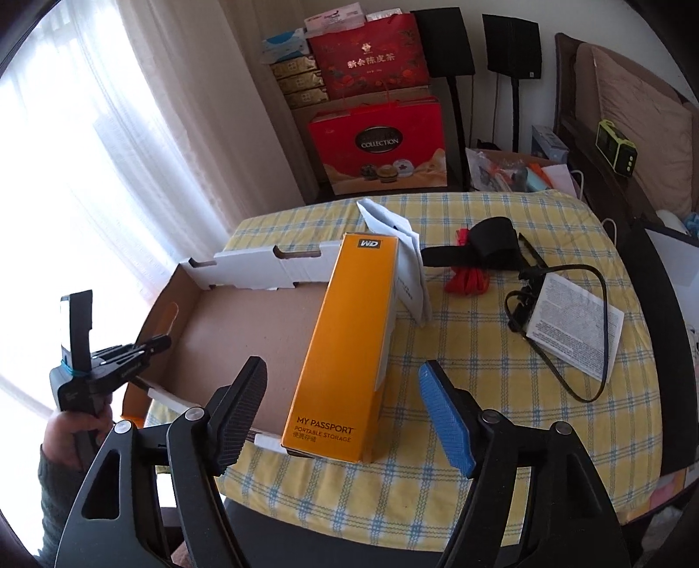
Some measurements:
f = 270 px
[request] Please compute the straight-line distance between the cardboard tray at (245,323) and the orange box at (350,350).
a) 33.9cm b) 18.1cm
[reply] b) 18.1cm
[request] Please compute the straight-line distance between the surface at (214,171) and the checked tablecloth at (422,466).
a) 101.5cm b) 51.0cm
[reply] b) 51.0cm
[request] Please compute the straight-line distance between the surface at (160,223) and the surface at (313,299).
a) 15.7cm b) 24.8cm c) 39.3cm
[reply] c) 39.3cm
